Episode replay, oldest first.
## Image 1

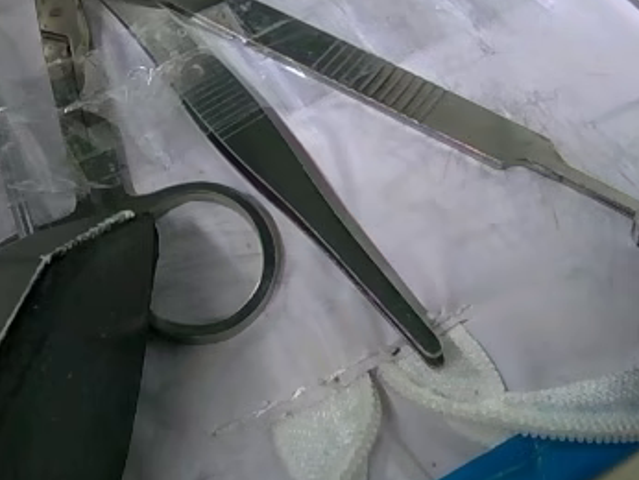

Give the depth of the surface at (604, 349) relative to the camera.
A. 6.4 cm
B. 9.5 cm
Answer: B. 9.5 cm
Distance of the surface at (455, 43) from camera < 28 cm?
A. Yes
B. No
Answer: A. Yes
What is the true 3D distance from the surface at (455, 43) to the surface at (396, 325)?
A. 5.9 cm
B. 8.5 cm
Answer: A. 5.9 cm
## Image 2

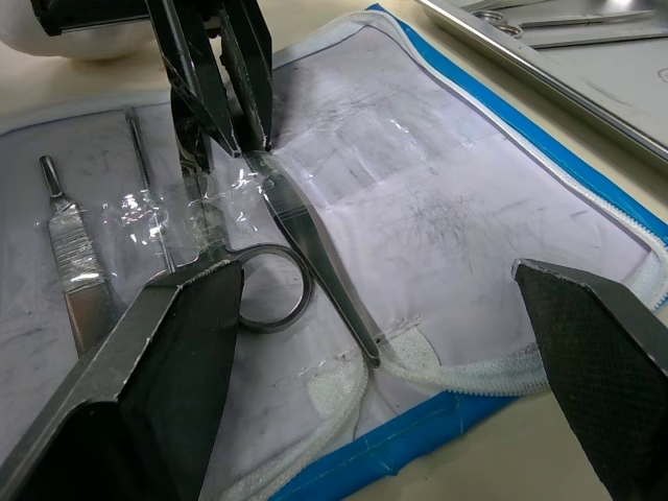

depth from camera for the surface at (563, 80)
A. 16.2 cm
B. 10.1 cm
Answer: A. 16.2 cm
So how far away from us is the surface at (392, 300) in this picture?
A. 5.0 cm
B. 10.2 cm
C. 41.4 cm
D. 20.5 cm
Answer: B. 10.2 cm
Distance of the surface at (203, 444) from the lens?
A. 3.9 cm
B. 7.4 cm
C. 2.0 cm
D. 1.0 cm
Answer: B. 7.4 cm
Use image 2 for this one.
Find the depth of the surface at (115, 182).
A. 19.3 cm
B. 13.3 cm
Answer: B. 13.3 cm
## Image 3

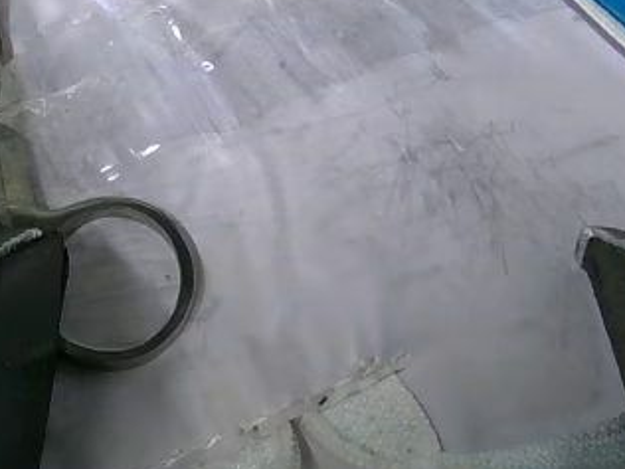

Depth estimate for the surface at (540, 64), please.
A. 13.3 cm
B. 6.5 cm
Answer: A. 13.3 cm
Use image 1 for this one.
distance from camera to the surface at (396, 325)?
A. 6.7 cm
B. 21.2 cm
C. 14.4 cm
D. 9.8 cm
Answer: D. 9.8 cm
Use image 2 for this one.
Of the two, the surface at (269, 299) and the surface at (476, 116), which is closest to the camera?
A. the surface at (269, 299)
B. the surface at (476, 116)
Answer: A. the surface at (269, 299)
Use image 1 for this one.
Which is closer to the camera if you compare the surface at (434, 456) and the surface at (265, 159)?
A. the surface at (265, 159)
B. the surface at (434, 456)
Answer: B. the surface at (434, 456)
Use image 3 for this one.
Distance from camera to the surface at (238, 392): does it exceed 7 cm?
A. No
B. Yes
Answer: B. Yes
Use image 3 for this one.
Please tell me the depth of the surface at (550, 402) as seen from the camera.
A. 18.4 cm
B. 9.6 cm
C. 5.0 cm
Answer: B. 9.6 cm
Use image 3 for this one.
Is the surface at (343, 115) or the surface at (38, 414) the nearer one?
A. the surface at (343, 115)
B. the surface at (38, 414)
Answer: B. the surface at (38, 414)
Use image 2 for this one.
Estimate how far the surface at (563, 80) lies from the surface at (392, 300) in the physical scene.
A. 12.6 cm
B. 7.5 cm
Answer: A. 12.6 cm
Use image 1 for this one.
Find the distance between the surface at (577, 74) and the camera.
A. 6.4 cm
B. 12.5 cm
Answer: B. 12.5 cm
